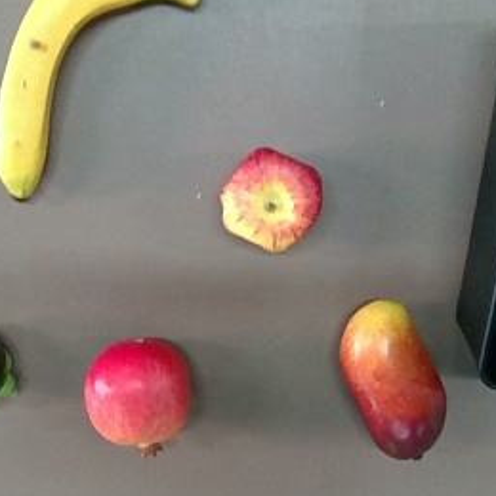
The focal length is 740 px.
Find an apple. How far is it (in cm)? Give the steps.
Pixel: (273, 201)
Opposite edges: (229, 179), (314, 222)
Span in pixels = √((314 − 229)² + (222 − 179)²) = 95 px
True span ≈ 6.2 cm
Depth = focal length × true span ÷ span in pixels = 740 × 6.2 ÷ 95 = 48.3 cm
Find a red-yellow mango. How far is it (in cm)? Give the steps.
Pixel: (392, 378)
Opposite edges: (357, 309), (427, 448)
Span in pixels = √((427 − 357)² + (448 − 309)²) = 156 px
True span ≈ 11.3 cm
Depth = focal length × true span ÷ span in pixels = 740 × 11.3 ÷ 156 = 53.6 cm
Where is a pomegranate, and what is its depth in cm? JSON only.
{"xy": [138, 392], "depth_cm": 51.1}
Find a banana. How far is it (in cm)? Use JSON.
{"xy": [46, 58], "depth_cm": 47.9}
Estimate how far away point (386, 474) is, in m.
0.590
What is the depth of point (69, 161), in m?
0.529
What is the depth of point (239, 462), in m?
0.590
